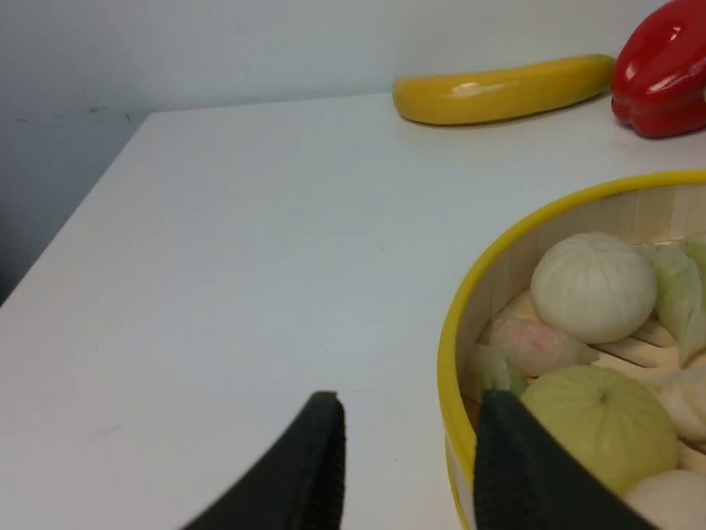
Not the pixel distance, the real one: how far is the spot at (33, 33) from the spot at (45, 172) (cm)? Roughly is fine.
approximately 13 cm

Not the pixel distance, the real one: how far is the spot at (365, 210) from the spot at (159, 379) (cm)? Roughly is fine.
approximately 16 cm

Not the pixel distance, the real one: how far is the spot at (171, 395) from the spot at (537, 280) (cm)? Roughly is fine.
approximately 18 cm

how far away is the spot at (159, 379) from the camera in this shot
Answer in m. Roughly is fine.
approximately 0.33 m

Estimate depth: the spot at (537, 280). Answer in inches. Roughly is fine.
approximately 11 in

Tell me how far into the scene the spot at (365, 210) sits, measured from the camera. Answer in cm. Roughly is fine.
approximately 42 cm

